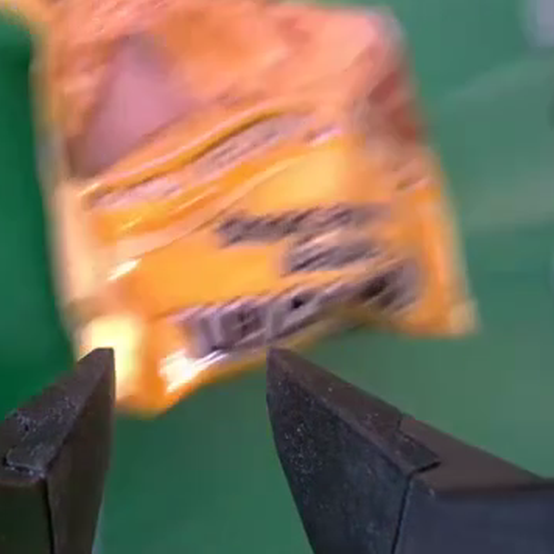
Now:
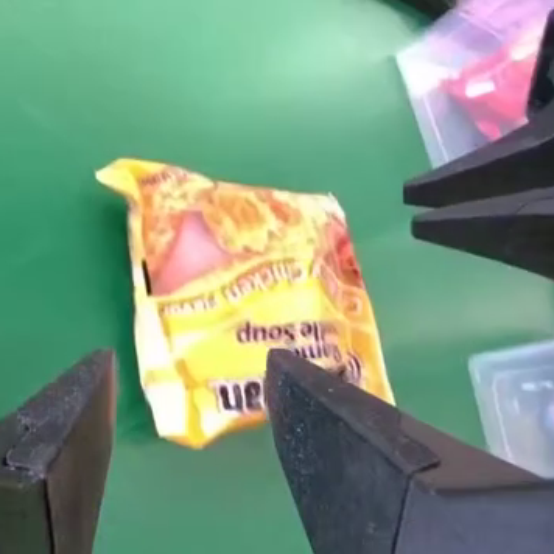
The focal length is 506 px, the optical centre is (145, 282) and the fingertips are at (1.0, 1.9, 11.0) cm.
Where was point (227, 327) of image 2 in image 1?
[201, 223]
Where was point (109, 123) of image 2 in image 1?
out of view
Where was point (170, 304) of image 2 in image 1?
[106, 191]
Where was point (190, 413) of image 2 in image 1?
[149, 359]
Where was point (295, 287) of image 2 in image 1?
[312, 153]
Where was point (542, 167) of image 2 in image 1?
out of view
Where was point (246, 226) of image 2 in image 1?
[228, 56]
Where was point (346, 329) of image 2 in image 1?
[399, 211]
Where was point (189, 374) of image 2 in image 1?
[146, 300]
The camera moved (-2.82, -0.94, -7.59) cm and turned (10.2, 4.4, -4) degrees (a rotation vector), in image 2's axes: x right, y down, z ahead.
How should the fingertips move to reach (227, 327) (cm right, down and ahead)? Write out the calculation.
Match in image 1: (201, 223)
Lens distortion: small
With the camera's turn undone = (201, 223) rotated by (-10.2, -4.4, 4) degrees = (162, 316)
Parallax in x = 162 − 227 = -65 px
Pixels from centre = 162 − 145 = 17 px
Depth = (focal length × move right − pixels from centre × move ahead) / parallax = (506 × (-2.82) − 17 × (-7.59)) / (-65) = (-1426.92 − (-129.03)) / (-65) = -1297.89 / (-65) = 20.0 cm
Right of the camera = (x − centre x) × depth / focal length = (227 − 145) × 20.0 / 506 = 3.2 cm
Down from the camera = (y − centre y) × depth / focal length = (327 − 282) × 20.0 / 506 = 1.8 cm
Offset = (right, down, depth) − fingertips = (3.2, 1.8, 20.0) − (1.0, 1.9, 11.0) = (2.2, -0.1, 9.0) cm
Between the fingers? no
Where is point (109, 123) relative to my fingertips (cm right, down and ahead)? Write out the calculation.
Match in image 1: out of view, so can't triangulate
Depth by eye ≈ 23.1 cm
Right of the camera = (x − centre x) × depth / focal length = (109 − 145) × 23.1 / 506 = -1.6 cm
Down from the camera = (y − centre y) × depth / focal length = (123 − 282) × 23.1 / 506 = -7.3 cm
Offset = (right, down, depth) − fingertips = (-1.6, -7.3, 23.1) − (1.0, 1.9, 11.0) = (-2.6, -9.2, 12.1) cm
Between the fingers? no
